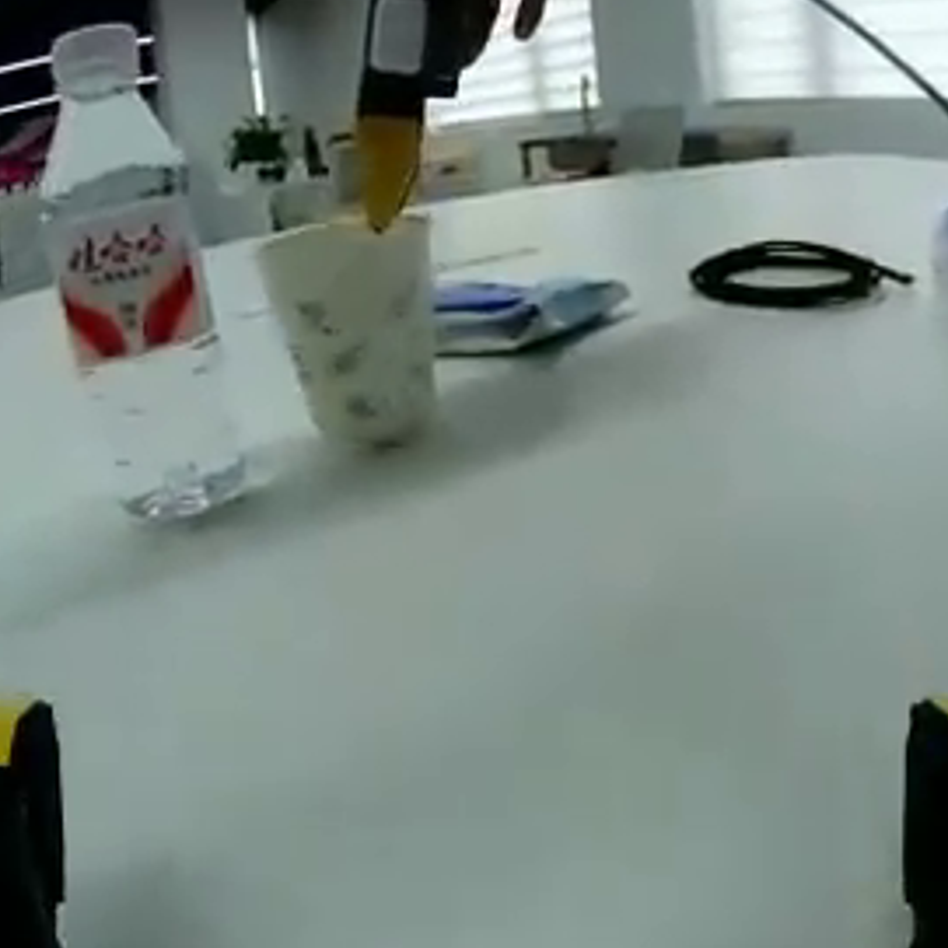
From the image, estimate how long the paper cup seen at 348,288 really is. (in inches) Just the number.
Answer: 3.5
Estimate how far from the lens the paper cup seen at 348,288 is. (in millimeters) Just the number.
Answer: 265
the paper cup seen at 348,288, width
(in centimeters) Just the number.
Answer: 5.7
